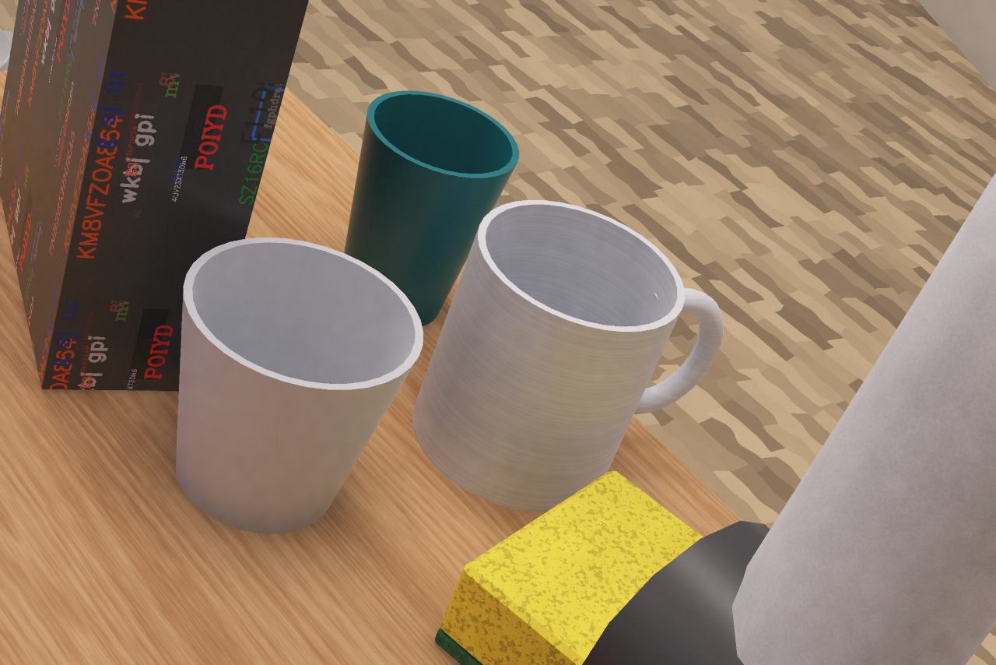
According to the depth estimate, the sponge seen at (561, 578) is 57.0 cm from the camera.
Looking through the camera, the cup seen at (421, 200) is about 67.7 cm away.
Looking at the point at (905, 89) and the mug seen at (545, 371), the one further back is the point at (905, 89).
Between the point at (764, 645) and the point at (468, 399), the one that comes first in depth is the point at (764, 645).
